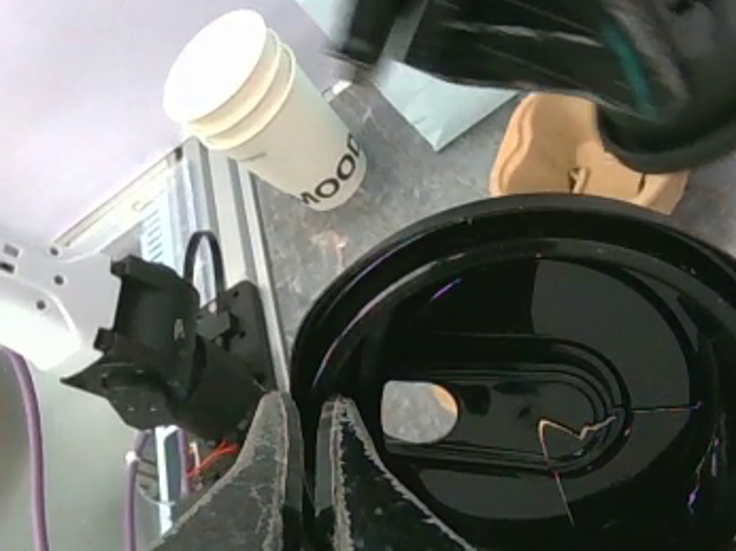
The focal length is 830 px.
point (668, 103) observed depth: 258 mm
measured depth of point (596, 528): 165 mm
greater camera distance (point (388, 264), point (503, 120)): point (503, 120)
point (486, 260) depth estimate: 138 mm
point (679, 343) depth: 150 mm
measured depth of point (577, 545): 166 mm
